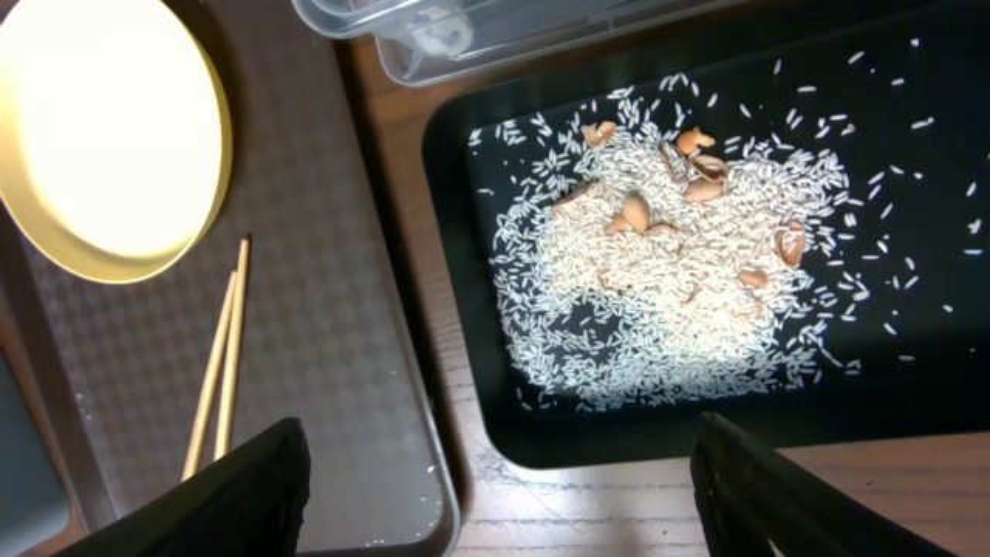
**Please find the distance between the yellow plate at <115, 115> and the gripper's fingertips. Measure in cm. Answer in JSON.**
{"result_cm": 36.0}

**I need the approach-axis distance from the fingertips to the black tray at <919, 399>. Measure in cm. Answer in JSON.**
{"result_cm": 11.6}

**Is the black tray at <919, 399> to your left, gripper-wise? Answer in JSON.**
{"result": false}

